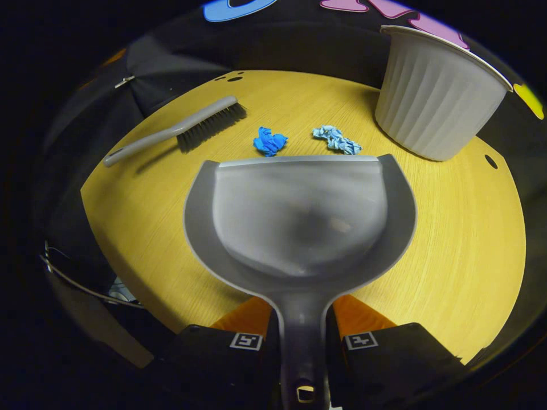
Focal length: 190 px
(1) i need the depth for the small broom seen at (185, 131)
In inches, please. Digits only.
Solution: 9.7
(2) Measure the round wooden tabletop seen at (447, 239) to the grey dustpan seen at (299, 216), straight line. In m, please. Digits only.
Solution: 0.202
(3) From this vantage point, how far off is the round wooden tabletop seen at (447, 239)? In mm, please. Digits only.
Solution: 149
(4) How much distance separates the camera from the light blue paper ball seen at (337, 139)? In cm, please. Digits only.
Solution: 23.7
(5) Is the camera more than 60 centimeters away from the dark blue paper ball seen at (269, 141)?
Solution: no
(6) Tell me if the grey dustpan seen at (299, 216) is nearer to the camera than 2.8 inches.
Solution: no
